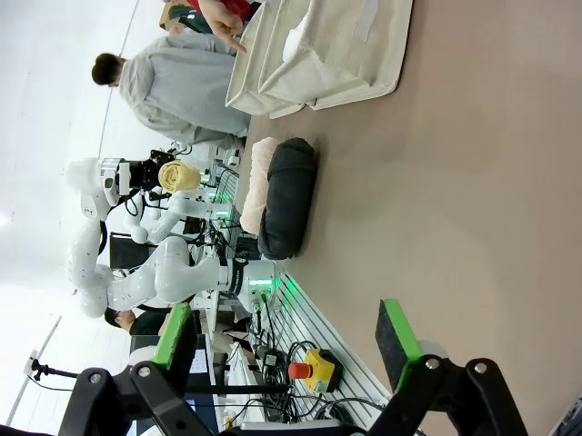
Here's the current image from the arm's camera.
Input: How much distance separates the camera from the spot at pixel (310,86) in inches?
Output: 17.4 in.
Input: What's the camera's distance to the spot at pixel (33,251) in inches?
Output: 155.2 in.
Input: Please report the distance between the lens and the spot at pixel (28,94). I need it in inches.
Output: 139.9 in.
